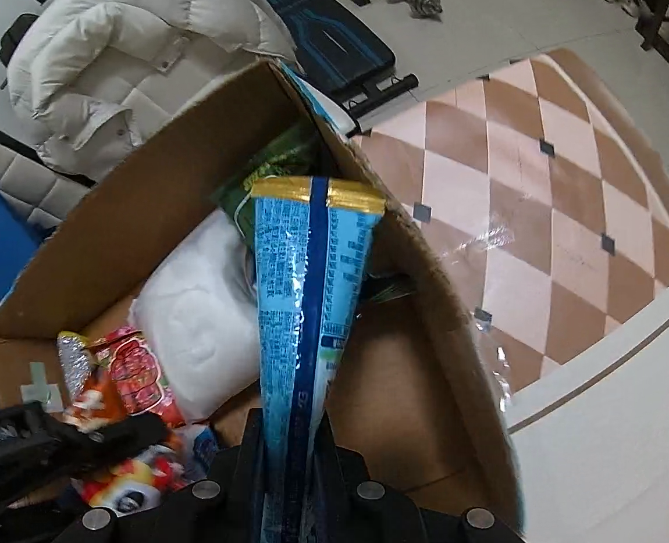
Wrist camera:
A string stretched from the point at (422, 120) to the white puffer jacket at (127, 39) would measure 68 cm.
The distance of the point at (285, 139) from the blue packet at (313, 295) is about 13 cm.
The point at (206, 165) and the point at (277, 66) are 8 cm apart.
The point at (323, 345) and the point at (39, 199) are 103 cm apart.
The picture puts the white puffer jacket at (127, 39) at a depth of 55 cm.
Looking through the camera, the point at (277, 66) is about 16 cm away.
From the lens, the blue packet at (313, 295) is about 10 cm away.
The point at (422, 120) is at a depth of 27 cm.
